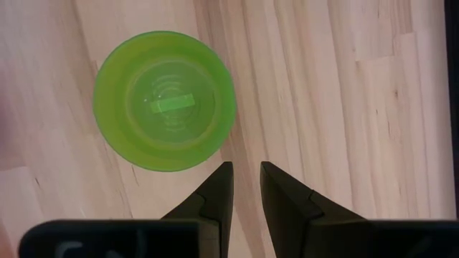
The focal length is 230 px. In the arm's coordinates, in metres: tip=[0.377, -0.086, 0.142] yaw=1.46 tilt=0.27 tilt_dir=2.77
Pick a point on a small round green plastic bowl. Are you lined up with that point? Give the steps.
Small round green plastic bowl: at (165, 103)
Going straight down, the gripper lands at: (227, 134)
Gap right in the image ≈ -0.064 m
Gap up in the image ≈ 0.034 m
Image right, in the arm's axes = (cos(yaw), sin(yaw)) = (cos(1.46), sin(1.46)) = (0.111, 0.994)
Image up, in the arm's axes = (-sin(yaw), cos(yaw)) = (-0.994, 0.111)
Move = gap right × image right + gap up × image up = -0.064 × (0.111, 0.994) + 0.034 × (-0.994, 0.111) = (-0.041, -0.060) m
New position = tip + move = (0.377, -0.086) + (-0.041, -0.060) = (0.336, -0.146) m
Length of the move = √((-0.041)² + (-0.060)²) = 0.073 m
Lined up (within 0.02 m)? 0.073 ≥ 0.02, so no
